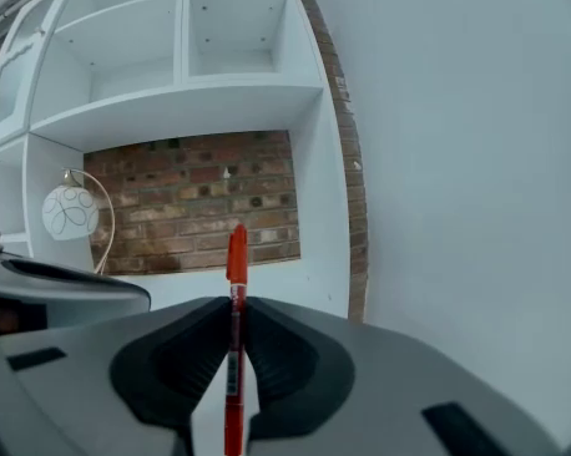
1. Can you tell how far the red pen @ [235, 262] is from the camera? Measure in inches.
4.8 inches
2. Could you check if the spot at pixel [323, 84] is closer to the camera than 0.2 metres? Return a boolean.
False
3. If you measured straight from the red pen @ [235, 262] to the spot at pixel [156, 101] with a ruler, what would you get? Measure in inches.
14.6 inches
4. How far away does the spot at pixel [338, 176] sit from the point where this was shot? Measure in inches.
14.9 inches
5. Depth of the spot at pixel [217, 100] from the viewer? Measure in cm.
31.9 centimetres
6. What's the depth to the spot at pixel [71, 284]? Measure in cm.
5.3 centimetres
